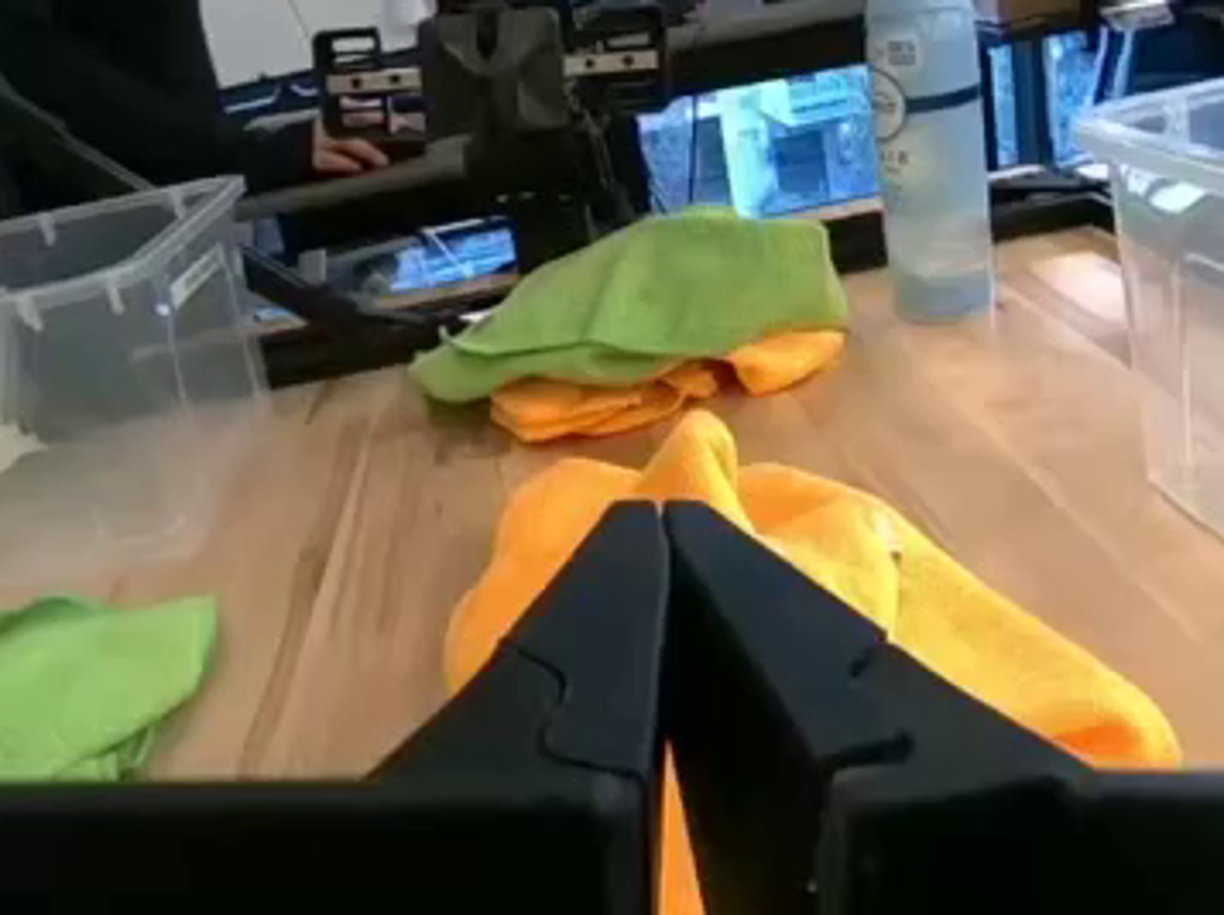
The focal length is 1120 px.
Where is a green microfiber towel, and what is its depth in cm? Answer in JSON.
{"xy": [32, 693], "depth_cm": 38.1}
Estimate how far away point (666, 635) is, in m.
0.08
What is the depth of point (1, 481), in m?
0.52
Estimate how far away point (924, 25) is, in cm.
59.0
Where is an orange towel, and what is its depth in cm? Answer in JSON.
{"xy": [550, 409], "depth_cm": 59.3}
